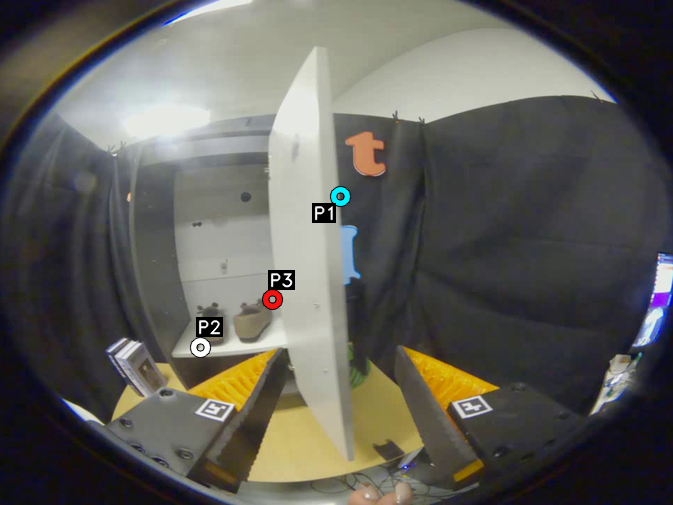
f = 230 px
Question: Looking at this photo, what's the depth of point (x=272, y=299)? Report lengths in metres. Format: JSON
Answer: {"value_m": 0.811}

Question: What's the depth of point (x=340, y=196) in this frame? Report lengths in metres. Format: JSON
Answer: {"value_m": 1.034}

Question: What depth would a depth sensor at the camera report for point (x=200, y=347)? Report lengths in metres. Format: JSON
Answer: {"value_m": 0.490}

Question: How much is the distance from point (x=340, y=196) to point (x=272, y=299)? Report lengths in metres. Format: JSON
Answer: {"value_m": 0.599}

